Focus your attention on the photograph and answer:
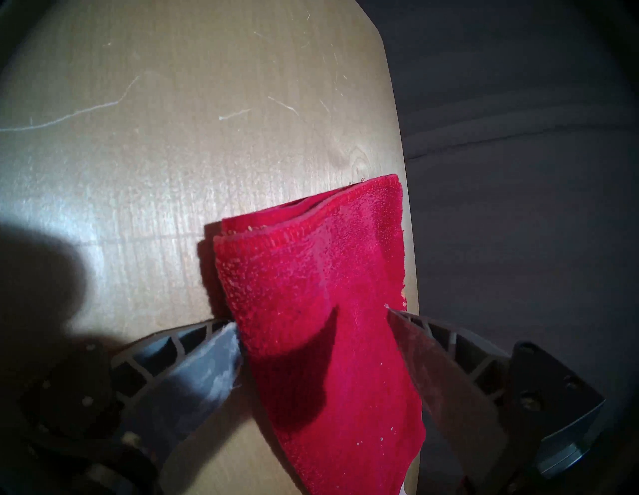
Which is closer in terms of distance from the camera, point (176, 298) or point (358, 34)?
point (176, 298)

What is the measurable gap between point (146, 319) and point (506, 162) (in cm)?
97.4

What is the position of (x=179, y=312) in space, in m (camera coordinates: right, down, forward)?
(-0.053, 0.025, 0.089)

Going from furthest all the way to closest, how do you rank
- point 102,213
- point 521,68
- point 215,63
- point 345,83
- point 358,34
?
point 521,68, point 358,34, point 345,83, point 215,63, point 102,213

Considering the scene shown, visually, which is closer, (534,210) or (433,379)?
(433,379)

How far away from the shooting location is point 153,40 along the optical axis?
0.080 m

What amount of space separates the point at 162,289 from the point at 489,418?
0.109 m

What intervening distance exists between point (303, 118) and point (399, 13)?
106.9 centimetres

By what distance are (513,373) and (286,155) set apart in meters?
0.146

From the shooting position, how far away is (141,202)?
8.0 centimetres

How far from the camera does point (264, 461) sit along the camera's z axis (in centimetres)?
11.5

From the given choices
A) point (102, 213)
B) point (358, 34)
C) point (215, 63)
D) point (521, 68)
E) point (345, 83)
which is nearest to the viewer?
point (102, 213)

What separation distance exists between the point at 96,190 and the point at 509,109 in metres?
1.013

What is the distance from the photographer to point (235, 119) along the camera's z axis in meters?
0.116

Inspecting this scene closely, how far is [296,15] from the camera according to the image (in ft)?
0.532

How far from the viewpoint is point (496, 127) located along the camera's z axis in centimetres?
69.9

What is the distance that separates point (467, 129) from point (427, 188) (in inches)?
9.38

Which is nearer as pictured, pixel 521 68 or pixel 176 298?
pixel 176 298

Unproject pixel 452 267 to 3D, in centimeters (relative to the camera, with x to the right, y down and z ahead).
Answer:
(50.1, 7.9, 85.5)

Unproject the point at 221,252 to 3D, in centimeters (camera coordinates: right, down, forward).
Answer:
(-3.5, 0.2, 8.8)

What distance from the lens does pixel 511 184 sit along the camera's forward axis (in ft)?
2.332

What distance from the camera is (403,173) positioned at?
372 mm

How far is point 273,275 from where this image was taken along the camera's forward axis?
0.304ft
